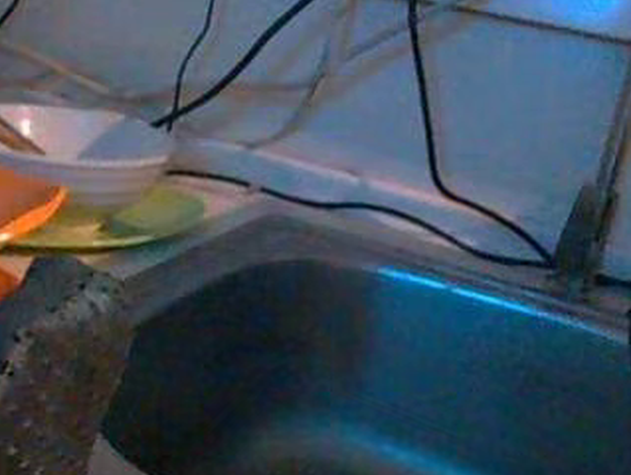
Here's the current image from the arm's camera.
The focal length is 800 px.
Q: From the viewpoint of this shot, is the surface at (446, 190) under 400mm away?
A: no
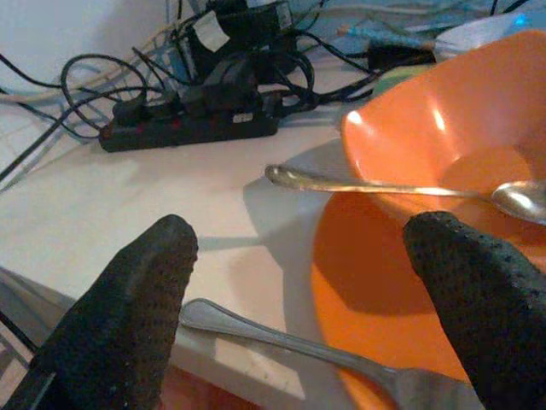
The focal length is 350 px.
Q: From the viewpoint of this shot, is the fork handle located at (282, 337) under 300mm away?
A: yes
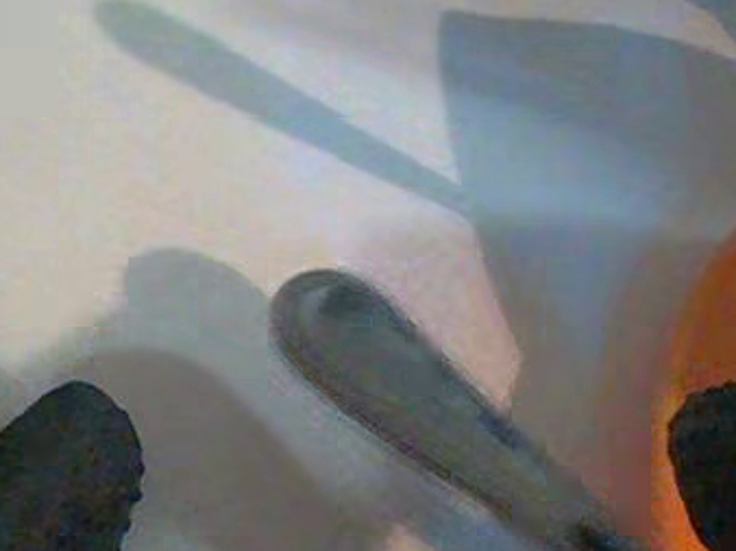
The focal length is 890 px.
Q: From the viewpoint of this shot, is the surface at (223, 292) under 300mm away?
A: yes
